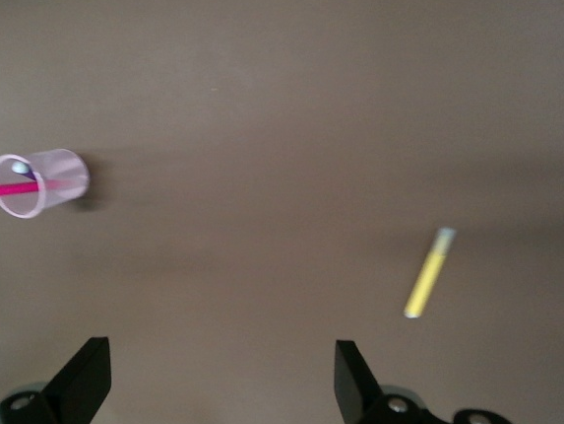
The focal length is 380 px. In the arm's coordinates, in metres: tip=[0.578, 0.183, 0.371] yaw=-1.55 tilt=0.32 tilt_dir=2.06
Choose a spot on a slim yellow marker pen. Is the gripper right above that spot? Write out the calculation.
Slim yellow marker pen: pixel (436, 257)
Where the gripper would land: (319, 184)
Error right in the image ≈ 0.155 m
Error up in the image ≈ -0.089 m
Image right, in the arm's axes = (cos(yaw), sin(yaw)) = (cos(-1.55), sin(-1.55)) = (0.021, -1.000)
Image up, in the arm's axes = (-sin(yaw), cos(yaw)) = (1.000, 0.021)
Move = error right × image right + error up × image up = 0.155 × (0.021, -1.000) + (-0.089) × (1.000, 0.021) = (-0.086, -0.157) m
Target = tip + move = (0.578, 0.183) + (-0.086, -0.157) = (0.492, 0.026) m
Distance to move = √((-0.086)² + (-0.157)²) = 0.179 m
Lined up (within 0.02 m)? 0.179 ≥ 0.02, so no
